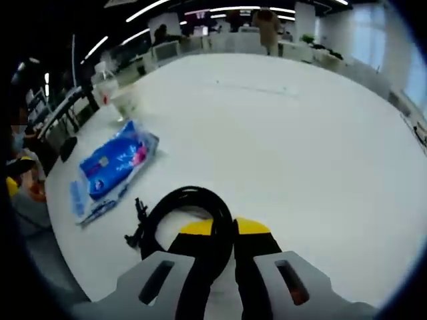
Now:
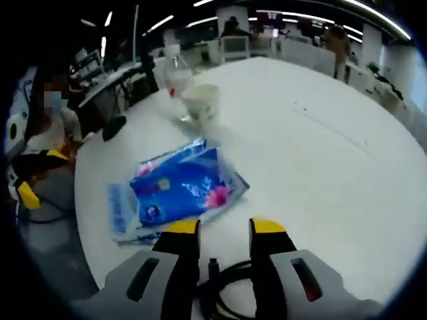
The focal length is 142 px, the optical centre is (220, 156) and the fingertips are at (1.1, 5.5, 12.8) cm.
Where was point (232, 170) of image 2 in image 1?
[147, 133]
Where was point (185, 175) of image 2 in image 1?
[116, 149]
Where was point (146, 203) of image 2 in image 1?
[94, 180]
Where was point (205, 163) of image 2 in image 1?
[128, 135]
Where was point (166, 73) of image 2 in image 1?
[98, 85]
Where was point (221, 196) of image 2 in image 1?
[142, 154]
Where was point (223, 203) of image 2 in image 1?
[144, 158]
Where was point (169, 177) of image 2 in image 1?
[106, 154]
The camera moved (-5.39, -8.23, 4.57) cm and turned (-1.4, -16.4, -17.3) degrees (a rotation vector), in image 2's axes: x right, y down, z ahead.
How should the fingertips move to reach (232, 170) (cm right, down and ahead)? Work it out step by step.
In image 1: (147, 133)
Lens distortion: too large to triangulate
Estimated depth ≈ 16.9 cm
Right of the camera ≈ 1.5 cm
Down from the camera ≈ 1.8 cm
Offset = (right, down, depth) − fingertips = (1.5, 1.8, 16.9) − (1.1, 5.5, 12.8) = (0.4, -3.7, 4.1) cm
Would the fingertips close on that exact spot? no
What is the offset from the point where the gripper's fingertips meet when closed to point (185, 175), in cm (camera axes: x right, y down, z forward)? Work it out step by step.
In image 1: (116, 149)
Lens distortion: too large to triangulate
Estimated depth ≈ 18.0 cm
Right of the camera ≈ -4.6 cm
Down from the camera ≈ 2.4 cm
Offset = (right, down, depth) − fingertips = (-4.6, 2.4, 18.0) − (1.1, 5.5, 12.8) = (-5.7, -3.1, 5.2) cm
Would the fingertips close on that exact spot? no
